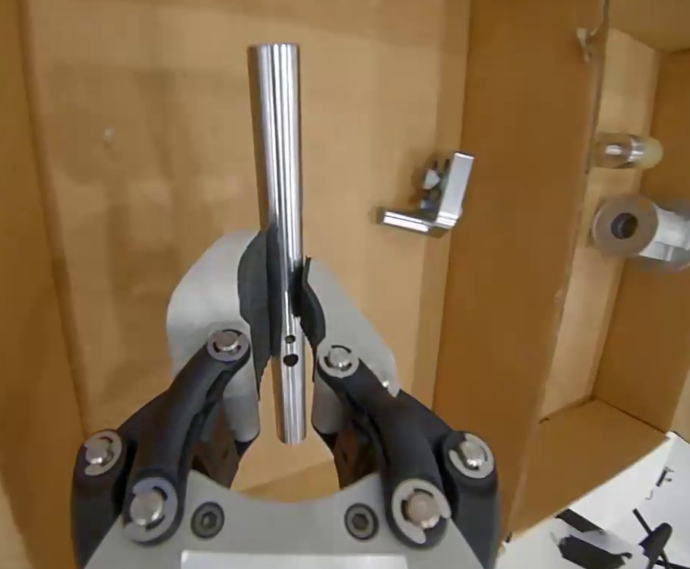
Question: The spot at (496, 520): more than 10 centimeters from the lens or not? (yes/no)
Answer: no

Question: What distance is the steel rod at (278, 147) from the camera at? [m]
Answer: 0.102

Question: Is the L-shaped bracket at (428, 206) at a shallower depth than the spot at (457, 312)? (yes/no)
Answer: yes

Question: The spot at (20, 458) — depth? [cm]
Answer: 8.0

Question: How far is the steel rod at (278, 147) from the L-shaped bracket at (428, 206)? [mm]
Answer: 110

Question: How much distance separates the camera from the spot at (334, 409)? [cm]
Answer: 8.8

